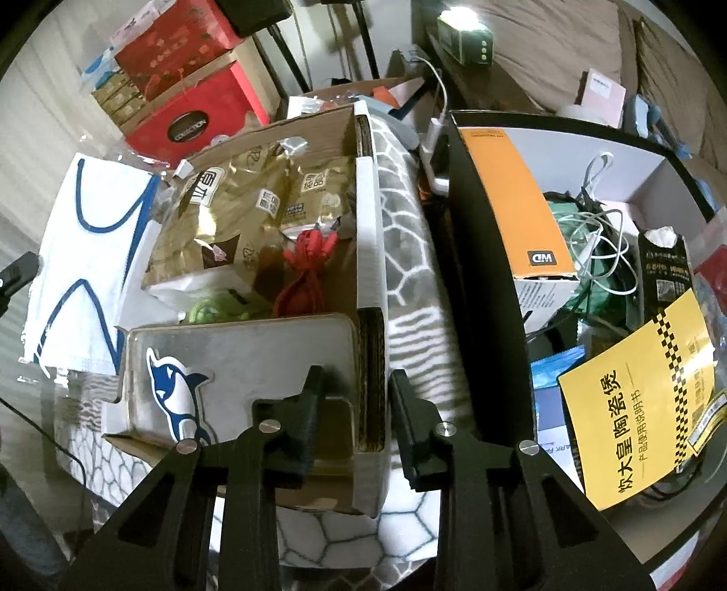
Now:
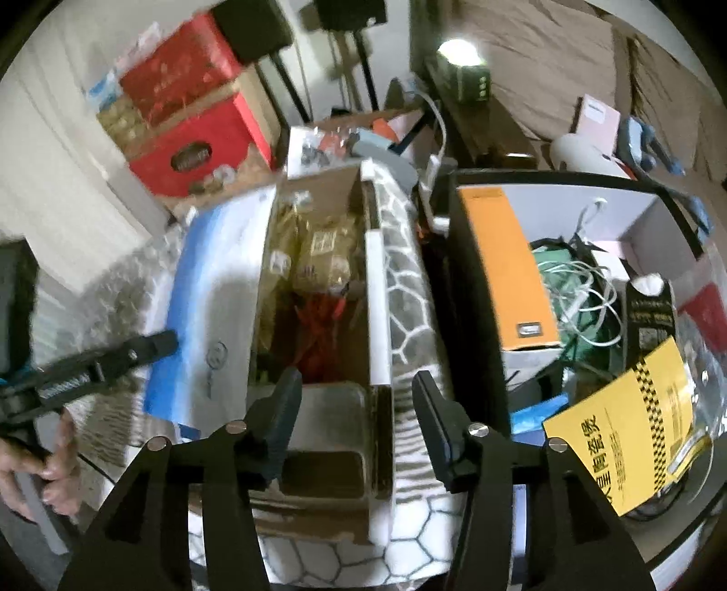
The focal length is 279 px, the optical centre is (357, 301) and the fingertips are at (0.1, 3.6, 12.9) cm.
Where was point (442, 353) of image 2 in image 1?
[444, 298]
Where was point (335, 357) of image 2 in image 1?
[323, 295]
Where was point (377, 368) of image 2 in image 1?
[366, 290]
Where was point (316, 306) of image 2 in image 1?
[305, 243]
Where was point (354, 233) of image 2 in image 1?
[347, 170]
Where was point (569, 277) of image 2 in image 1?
[578, 226]
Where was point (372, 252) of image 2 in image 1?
[363, 176]
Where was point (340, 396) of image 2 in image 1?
[325, 330]
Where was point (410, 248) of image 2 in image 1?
[408, 192]
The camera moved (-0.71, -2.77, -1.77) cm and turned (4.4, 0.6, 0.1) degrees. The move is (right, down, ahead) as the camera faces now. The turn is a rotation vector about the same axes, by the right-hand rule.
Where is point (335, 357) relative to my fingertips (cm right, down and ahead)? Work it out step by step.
In image 1: (323, 295)
Lens distortion: small
With the camera's turn undone = (323, 295) rotated by (-4.4, -0.6, -0.1) degrees = (320, 317)
Disparity in y = 317 - 357 = -40 px
Pixels from centre = 317 - 301 = 16 px
Depth = (focal length × move down - pixels from centre × move ahead) / disparity = (279 × (-2.77) - 16 × (-1.77)) / (-40) = (-772.83 - (-28.32)) / (-40) = -744.51 / (-40) = 18.6 cm
Right of the camera = (x - centre x) × depth / focal length = (335 - 357) × 18.6 / 279 = -1.5 cm
Down from the camera = (y - centre y) × depth / focal length = (357 - 301) × 18.6 / 279 = 3.7 cm
From the fingertips = (right, down, depth) - fingertips = (-1.5, 3.7, 18.6) - (0.1, 3.6, 12.9) = (-1.6, 0.1, 5.7) cm
Is that point where the fingertips would close? no
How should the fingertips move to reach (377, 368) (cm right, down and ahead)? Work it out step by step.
In image 1: (366, 290)
Lens distortion: small
With the camera's turn undone = (366, 290) rotated by (-4.4, -0.6, -0.1) degrees = (363, 311)
Disparity in y = 311 - 368 = -57 px
Pixels from centre = 311 - 301 = 10 px
Depth = (focal length × move down - pixels from centre × move ahead) / disparity = (279 × (-2.77) - 10 × (-1.77)) / (-57) = (-772.83 - (-17.7)) / (-57) = -755.13 / (-57) = 13.2 cm
Right of the camera = (x - centre x) × depth / focal length = (377 - 357) × 13.2 / 279 = 0.9 cm
Down from the camera = (y - centre y) × depth / focal length = (368 - 301) × 13.2 / 279 = 3.2 cm
From the fingertips = (right, down, depth) - fingertips = (0.9, 3.2, 13.2) - (0.1, 3.6, 12.9) = (0.8, -0.4, 0.3) cm
Is that point where the fingertips would close? yes
